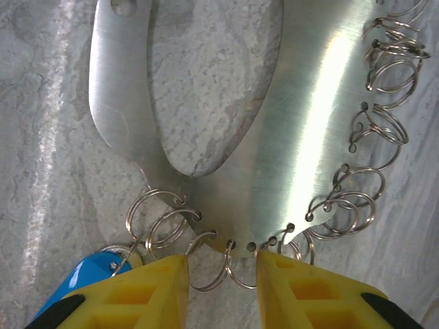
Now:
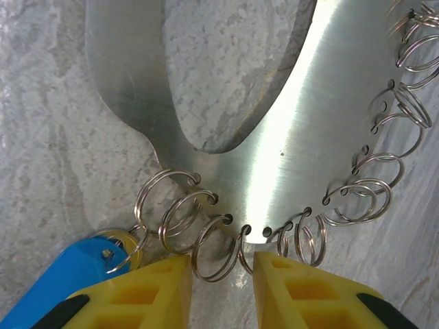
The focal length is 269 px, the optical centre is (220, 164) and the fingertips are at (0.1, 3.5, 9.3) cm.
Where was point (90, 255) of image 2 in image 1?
[100, 266]
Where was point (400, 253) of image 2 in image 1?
[408, 265]
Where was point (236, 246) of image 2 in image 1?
[223, 259]
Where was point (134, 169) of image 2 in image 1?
[137, 189]
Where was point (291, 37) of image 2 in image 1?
[266, 70]
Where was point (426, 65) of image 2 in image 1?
[399, 86]
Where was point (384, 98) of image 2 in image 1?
[359, 119]
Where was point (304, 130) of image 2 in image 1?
[279, 153]
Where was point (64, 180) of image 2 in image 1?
[82, 200]
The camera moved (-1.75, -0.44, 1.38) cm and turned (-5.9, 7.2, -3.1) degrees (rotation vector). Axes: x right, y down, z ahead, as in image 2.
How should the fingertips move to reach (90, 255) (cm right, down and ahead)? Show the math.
Match in image 1: (100, 266)
Lens distortion: small
Corrected for the turn = (100, 266) rotated by (5.9, -7.2, 3.1) degrees = (57, 233)
Shift in x = 57 - 90 = -33 px
Pixels from centre = 57 - 220 = -163 px
Depth = (focal length * move right - pixels from centre * move ahead) / shift = (269 * (-1.75) - (-163) * 1.38) / (-33) = (-470.75 - (-224.94)) / (-33) = -245.81 / (-33) = 7.4 cm
Right of the camera = (x - centre x) * depth / focal length = (90 - 220) * 7.4 / 269 = -3.6 cm
Down from the camera = (y - centre y) * depth / focal length = (255 - 164) * 7.4 / 269 = 2.5 cm
From the fingertips = (right, down, depth) - fingertips = (-3.6, 2.5, 7.4) - (0.1, 3.5, 9.3) = (-3.7, -1.0, -1.9) cm
Between the fingers? maybe
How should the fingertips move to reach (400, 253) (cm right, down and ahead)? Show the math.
Match in image 1: (408, 265)
Lens distortion: small
Corrected for the turn = (408, 265) rotated by (5.9, -7.2, 3.1) degrees = (352, 237)
Shift in x = 352 - 400 = -48 px
Pixels from centre = 352 - 220 = 132 px
Depth = (focal length * move right - pixels from centre * move ahead) / shift = (269 * (-1.75) - 132 * 1.38) / (-48) = (-470.75 - 182.16) / (-48) = -652.91 / (-48) = 13.6 cm
Right of the camera = (x - centre x) * depth / focal length = (400 - 220) * 13.6 / 269 = 9.1 cm
Down from the camera = (y - centre y) * depth / focal length = (253 - 164) * 13.6 / 269 = 4.5 cm
From the fingertips = (right, down, depth) - fingertips = (9.1, 4.5, 13.6) - (0.1, 3.5, 9.3) = (9.0, 1.0, 4.3) cm
Between the fingers? no
